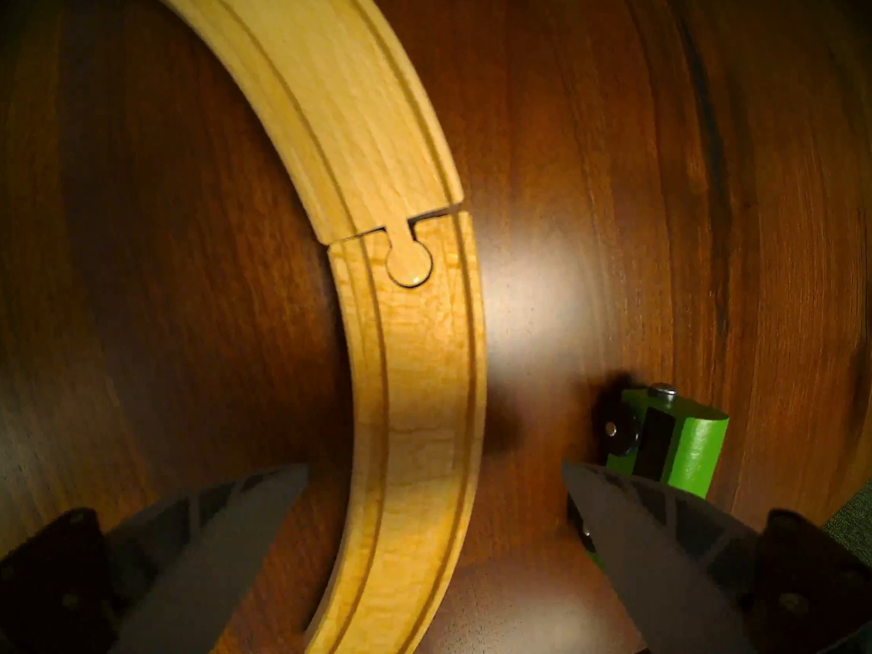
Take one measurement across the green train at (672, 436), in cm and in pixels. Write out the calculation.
Actual size: about 4.1 cm
Opposite edges: (600, 415), (720, 451)
Apparent size = sqrt((720 - 600)^2 + (451 - 415)^2) = 125 px
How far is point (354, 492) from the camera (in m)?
0.113
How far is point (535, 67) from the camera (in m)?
0.106
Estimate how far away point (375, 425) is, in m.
0.111
